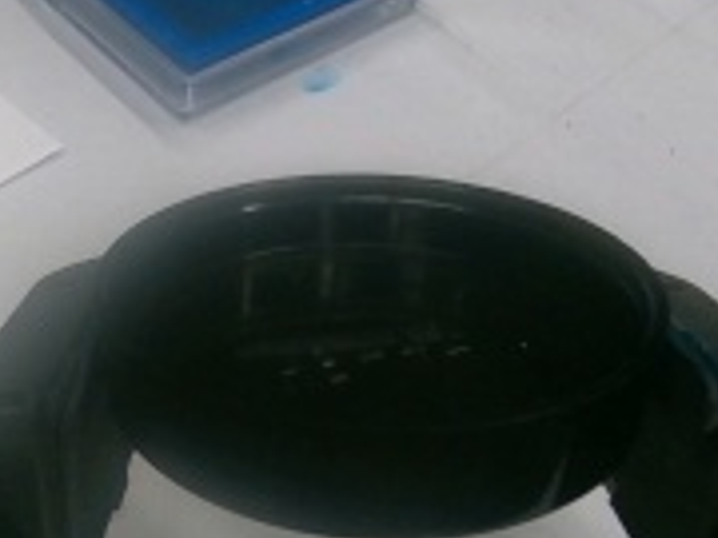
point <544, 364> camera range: 3.4 inches
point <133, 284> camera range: 3.3 inches
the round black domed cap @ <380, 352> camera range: 3.5 inches
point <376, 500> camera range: 2.9 inches
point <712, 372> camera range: 3.1 inches
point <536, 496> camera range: 3.1 inches
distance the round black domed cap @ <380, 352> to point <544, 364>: 0.6 inches
